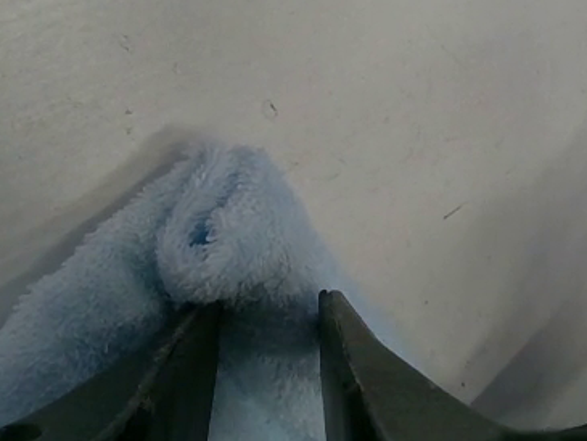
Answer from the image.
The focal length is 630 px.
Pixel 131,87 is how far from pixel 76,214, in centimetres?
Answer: 3.1 cm
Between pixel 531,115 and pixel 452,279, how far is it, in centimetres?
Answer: 7.0 cm
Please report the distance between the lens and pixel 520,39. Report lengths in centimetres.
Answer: 22.0 cm
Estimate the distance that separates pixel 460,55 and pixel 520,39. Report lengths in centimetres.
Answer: 3.3 cm
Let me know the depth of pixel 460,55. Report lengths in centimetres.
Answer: 20.3 cm
